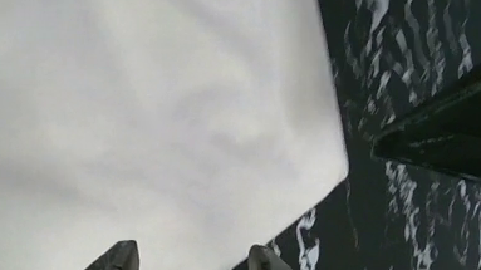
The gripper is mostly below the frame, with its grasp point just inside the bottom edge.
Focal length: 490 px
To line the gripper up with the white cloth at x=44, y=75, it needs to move 66 millimeters left.
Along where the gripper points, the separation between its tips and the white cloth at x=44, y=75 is 96 millimeters.
